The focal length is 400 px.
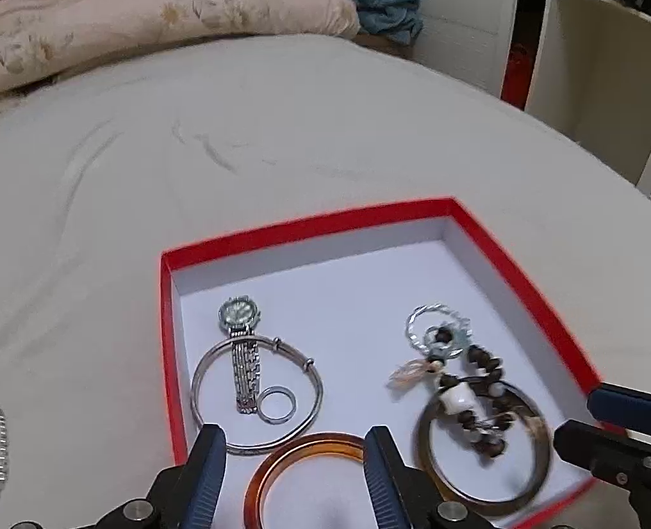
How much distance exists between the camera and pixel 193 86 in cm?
63.1

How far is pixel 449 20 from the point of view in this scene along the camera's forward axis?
1284 millimetres

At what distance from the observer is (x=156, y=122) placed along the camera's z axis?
498 mm

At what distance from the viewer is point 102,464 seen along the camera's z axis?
160 mm

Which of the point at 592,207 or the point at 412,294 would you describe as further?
the point at 592,207

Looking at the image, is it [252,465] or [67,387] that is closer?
[252,465]

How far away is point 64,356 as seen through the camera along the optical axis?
0.683ft

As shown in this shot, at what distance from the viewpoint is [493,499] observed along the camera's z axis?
0.500 ft

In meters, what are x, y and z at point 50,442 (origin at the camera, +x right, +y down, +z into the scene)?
(-0.154, 0.094, 0.164)

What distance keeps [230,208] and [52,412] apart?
0.703 feet

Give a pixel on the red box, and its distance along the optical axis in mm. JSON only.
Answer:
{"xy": [520, 275], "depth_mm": 217}

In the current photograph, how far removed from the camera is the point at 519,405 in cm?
18.5

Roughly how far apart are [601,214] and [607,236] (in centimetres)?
4.7

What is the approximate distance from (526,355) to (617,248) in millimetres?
230

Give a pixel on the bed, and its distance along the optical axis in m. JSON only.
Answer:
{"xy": [93, 205], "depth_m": 0.339}

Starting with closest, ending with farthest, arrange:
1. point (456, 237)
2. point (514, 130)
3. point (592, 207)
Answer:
point (456, 237), point (592, 207), point (514, 130)

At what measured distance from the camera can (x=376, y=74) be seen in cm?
70.4

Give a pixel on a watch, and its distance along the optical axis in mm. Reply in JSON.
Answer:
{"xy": [245, 346], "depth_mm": 218}

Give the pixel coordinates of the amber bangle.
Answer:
[316, 515]

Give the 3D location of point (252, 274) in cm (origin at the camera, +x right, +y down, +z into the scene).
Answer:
(-4.8, 0.6, 25.7)

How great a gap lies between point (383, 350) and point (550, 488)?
12.4 cm
